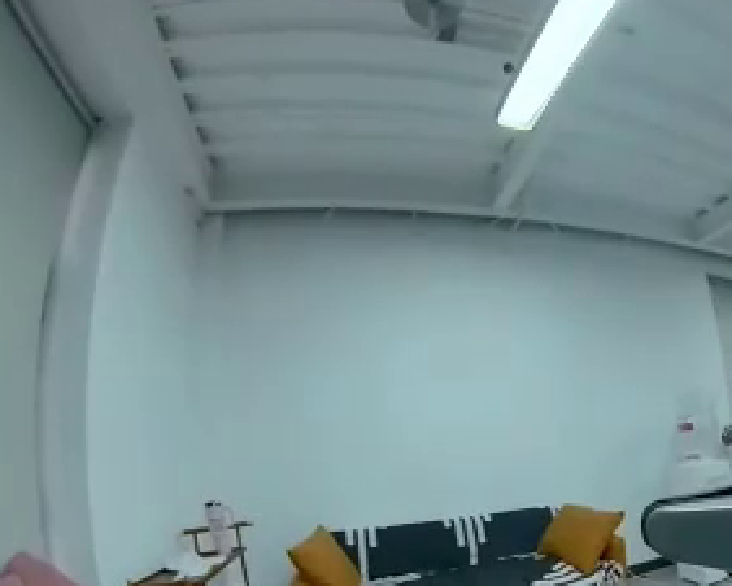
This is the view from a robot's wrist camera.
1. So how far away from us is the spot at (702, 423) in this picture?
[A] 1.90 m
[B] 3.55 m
A
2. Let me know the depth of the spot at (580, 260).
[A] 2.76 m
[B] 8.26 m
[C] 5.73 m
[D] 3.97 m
A
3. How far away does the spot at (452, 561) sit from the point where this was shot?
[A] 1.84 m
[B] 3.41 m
A
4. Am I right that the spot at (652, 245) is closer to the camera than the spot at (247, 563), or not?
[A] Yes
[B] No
B
